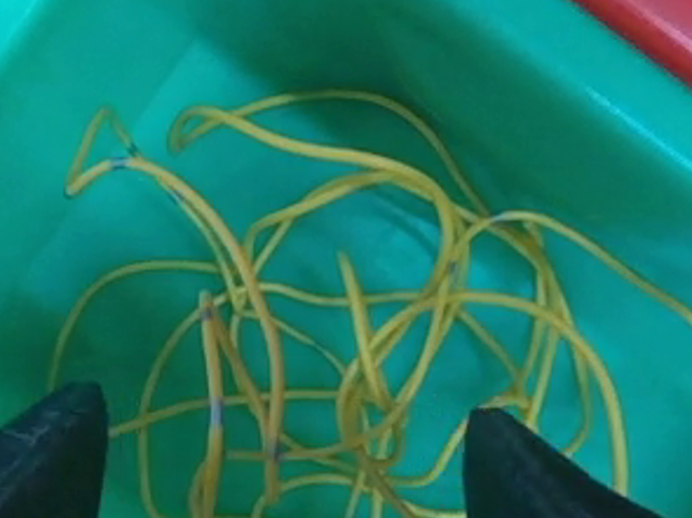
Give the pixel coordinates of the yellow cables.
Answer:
(334, 331)

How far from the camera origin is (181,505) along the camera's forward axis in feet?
0.679

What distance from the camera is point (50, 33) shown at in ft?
0.466

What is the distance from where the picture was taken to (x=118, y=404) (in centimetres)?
20.7

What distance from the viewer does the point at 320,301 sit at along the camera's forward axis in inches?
8.16

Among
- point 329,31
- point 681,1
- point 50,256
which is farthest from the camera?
point 50,256

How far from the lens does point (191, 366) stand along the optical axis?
0.208 meters

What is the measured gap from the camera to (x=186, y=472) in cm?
20.7

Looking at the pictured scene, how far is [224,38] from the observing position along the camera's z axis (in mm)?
202

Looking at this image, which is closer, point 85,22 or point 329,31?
point 85,22

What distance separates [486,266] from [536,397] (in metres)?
0.029

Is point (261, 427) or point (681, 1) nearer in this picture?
point (681, 1)

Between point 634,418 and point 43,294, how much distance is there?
0.124 metres

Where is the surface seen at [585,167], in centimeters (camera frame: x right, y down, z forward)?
(3.6, -1.4, 15.9)

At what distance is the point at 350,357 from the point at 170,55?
7.0 centimetres

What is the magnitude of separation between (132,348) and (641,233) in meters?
0.102

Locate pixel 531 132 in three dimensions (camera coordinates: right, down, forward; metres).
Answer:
(0.029, -0.020, 0.161)

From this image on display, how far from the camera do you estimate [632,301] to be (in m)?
0.210
